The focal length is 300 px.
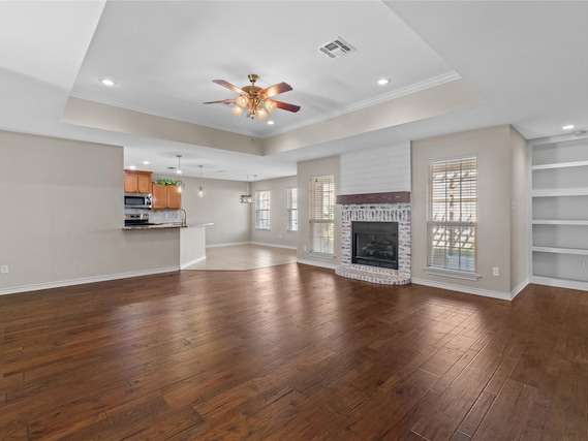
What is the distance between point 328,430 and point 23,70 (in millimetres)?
3916

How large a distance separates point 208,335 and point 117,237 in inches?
150

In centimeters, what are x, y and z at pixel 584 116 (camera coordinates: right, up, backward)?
(395, 142, -398)

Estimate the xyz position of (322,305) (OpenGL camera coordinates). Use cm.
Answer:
(41, -119, -415)

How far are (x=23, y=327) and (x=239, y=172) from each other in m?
6.99

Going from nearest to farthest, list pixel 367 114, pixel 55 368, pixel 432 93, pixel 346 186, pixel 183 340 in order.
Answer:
pixel 55 368 < pixel 183 340 < pixel 432 93 < pixel 367 114 < pixel 346 186

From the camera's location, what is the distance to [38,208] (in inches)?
197

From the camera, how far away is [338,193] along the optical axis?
6803 mm

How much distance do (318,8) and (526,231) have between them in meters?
5.20

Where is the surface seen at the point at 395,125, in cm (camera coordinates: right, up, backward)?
(152, 142, -441)

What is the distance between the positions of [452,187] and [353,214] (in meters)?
2.06

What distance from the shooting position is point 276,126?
19.7 feet

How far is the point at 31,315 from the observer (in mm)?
3783

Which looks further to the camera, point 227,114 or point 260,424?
point 227,114

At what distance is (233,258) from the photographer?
8.34 metres

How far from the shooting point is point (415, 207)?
5.47 metres

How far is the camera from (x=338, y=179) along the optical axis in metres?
6.82

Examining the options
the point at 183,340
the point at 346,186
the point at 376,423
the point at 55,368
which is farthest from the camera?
the point at 346,186

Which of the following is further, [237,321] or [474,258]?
[474,258]

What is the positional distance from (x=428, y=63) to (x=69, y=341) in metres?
4.92

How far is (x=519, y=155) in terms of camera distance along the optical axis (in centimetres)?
485

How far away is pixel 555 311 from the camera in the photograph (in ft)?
12.7

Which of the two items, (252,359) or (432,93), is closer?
(252,359)
